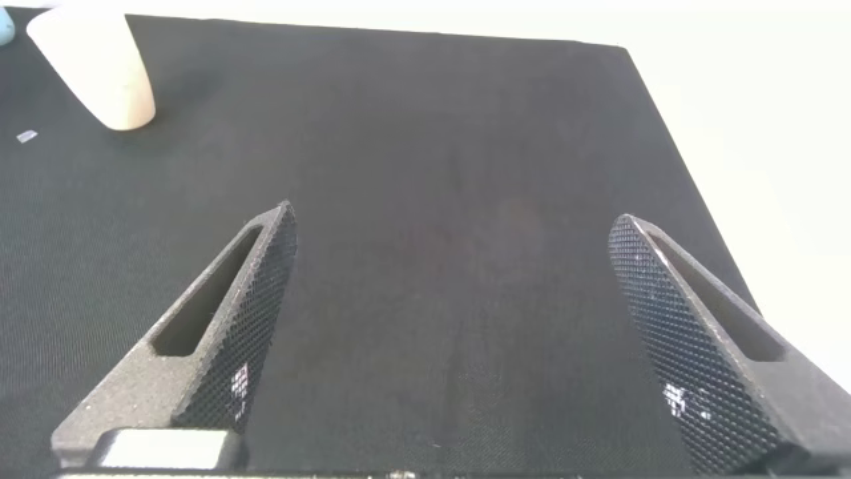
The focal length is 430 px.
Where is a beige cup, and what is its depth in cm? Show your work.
Pixel: (93, 67)
Edges: (69, 87), (133, 38)
Span in pixels = √((133 - 69)² + (87 - 38)²) = 81 px
True span ≈ 8.0 cm
Depth = focal length × true span / span in pixels = 430 × 8.0 / 81 = 42.5 cm
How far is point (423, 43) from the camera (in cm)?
60.3
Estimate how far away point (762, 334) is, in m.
0.09
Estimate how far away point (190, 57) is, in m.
0.56
